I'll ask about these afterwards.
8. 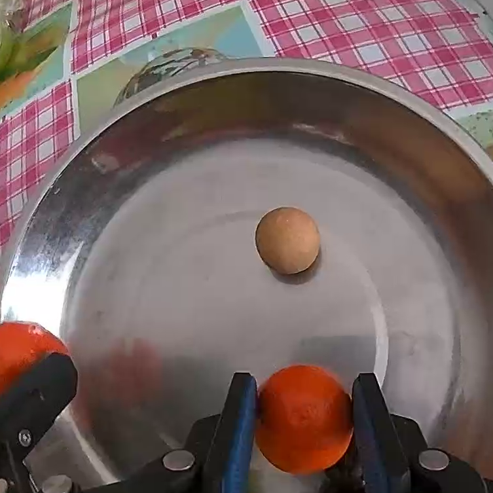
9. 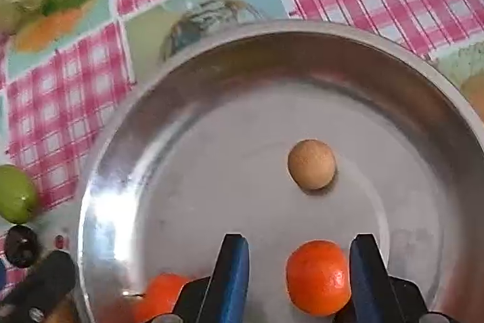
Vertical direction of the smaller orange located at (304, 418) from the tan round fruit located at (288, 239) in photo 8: down
